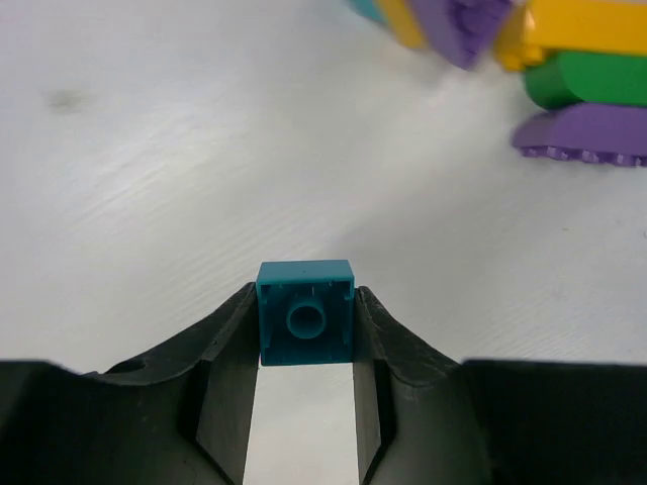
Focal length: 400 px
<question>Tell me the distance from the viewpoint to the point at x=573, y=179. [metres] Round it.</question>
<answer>0.20m</answer>
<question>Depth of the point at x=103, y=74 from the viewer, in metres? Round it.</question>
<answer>0.19m</answer>
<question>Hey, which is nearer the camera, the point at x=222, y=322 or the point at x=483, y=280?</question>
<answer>the point at x=222, y=322</answer>
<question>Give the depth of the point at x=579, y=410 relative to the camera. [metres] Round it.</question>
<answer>0.03m</answer>
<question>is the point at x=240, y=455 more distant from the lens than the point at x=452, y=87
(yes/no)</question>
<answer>no</answer>
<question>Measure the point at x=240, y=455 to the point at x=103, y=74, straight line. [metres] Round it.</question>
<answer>0.18m</answer>
